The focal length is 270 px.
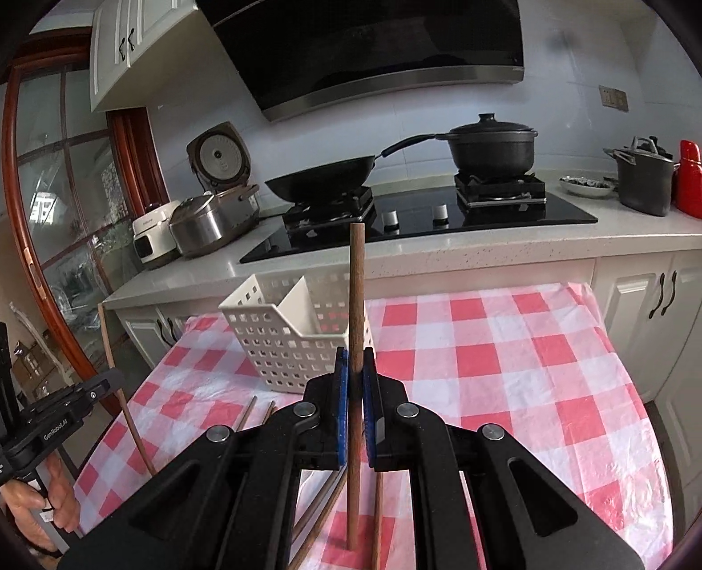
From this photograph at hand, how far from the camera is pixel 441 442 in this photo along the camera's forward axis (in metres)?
0.061

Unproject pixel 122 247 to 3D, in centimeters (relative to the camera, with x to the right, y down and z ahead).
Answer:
(-128.5, -21.5, 113.7)

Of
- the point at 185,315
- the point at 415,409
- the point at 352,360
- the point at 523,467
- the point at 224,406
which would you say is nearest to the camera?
the point at 523,467

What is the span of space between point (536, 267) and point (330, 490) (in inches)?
17.79

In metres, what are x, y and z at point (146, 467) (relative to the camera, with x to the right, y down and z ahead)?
(-0.288, 0.254, 0.238)

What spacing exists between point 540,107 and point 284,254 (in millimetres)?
1013

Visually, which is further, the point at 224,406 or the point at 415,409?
the point at 224,406

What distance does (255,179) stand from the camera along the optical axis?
1.037 metres

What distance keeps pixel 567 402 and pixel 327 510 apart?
27.5cm

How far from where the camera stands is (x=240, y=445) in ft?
0.214

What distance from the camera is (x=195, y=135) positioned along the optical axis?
0.971 meters

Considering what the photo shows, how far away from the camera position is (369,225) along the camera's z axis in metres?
0.603

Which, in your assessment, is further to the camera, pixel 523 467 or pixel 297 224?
pixel 297 224

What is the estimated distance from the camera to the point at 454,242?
0.426m

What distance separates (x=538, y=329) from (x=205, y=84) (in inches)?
55.13

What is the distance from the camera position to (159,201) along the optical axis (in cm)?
111.2

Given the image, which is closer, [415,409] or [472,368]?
[415,409]

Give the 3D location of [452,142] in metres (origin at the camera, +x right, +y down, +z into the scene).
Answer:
(0.244, -0.344, 0.569)

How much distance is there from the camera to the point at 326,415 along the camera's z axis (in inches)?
3.07

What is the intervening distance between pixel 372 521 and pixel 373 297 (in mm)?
377

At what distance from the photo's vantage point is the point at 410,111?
0.798 metres

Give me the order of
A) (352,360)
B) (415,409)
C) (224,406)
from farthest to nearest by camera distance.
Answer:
1. (224,406)
2. (352,360)
3. (415,409)

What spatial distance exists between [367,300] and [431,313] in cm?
12.7
